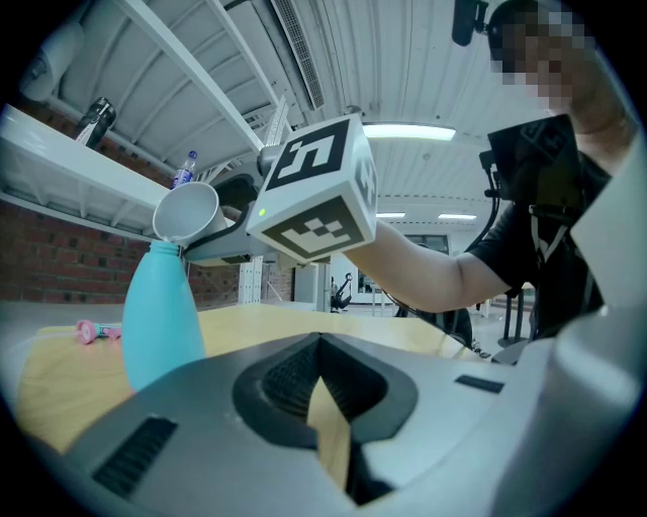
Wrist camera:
Depth-wise, how much farther is the spot at pixel (x=381, y=156) than the spot at pixel (x=270, y=314)? Report lengths in cm. -> 179.5
Let me know the depth of the spot at pixel (x=276, y=302). Report lengths in cm. -> 142.0
What is the distance between the camera and the spot at pixel (x=352, y=218)? Report lengths in cm. -> 8.9
Say the depth of the spot at pixel (x=318, y=169). Report lengths in cm. -> 7.5
From the camera's point of view, is the spot at pixel (x=233, y=194) more than 40 cm away? -> no
